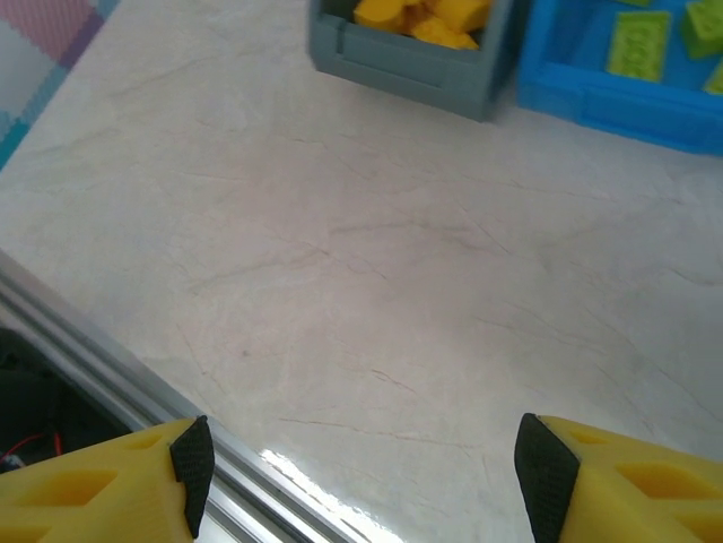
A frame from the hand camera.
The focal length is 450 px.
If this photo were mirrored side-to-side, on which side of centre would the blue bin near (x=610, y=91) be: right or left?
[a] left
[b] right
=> a
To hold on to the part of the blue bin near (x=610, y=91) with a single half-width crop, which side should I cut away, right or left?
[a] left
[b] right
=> a
